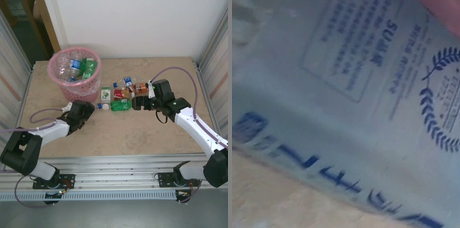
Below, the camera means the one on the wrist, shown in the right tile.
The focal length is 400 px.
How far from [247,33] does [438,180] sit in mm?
62

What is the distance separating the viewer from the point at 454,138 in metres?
0.108

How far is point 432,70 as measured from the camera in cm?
10.2

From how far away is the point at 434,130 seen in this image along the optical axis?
10.3cm

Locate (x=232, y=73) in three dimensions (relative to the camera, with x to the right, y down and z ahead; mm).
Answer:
(-22, -8, 76)

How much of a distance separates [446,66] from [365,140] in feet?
0.104

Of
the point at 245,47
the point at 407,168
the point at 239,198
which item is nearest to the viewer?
the point at 245,47

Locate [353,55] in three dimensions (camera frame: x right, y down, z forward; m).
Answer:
(0.002, -0.013, 0.090)

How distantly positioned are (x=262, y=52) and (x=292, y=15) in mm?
11

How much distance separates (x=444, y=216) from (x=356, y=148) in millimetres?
38

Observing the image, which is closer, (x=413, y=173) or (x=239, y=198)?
(x=413, y=173)

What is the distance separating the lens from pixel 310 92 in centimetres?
8.4

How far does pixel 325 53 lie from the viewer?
86 millimetres

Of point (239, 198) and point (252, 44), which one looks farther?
point (239, 198)

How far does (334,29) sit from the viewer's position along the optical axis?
87 mm

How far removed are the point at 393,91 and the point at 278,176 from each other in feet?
0.200

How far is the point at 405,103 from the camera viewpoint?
9.7 centimetres

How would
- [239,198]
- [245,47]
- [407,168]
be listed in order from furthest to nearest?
[239,198] > [407,168] > [245,47]

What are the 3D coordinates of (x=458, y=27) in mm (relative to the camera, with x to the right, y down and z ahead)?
(32, -25, 113)

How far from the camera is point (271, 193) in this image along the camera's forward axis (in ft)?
0.446

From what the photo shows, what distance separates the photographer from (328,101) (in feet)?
0.285

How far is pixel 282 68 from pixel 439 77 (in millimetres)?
44

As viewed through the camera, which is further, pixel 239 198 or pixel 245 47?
pixel 239 198
